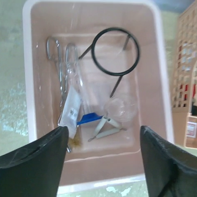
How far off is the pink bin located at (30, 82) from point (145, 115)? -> 21.7 centimeters
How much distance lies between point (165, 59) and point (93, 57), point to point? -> 11.5 centimeters
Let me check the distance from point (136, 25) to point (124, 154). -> 25.5 centimeters
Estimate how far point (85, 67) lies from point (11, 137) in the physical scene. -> 21.6 centimeters
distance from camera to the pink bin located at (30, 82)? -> 25.4 centimeters
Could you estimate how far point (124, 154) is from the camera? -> 36.2 centimeters
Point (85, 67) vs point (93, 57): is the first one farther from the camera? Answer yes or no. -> Yes
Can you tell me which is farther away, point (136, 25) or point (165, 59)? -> Point (136, 25)
